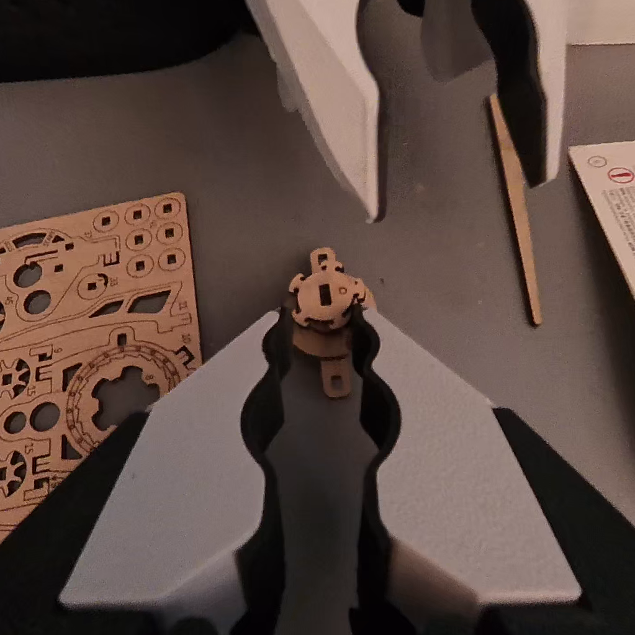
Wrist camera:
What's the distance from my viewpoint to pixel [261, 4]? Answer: About 12.4 cm from the camera.
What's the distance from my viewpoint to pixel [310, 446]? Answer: About 15.7 cm from the camera.
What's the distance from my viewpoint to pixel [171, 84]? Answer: About 23.8 cm from the camera.
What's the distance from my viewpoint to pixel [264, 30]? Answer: About 12.8 cm from the camera.
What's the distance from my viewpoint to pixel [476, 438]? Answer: About 8.6 cm from the camera.
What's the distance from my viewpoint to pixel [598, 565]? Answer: About 6.4 cm from the camera.
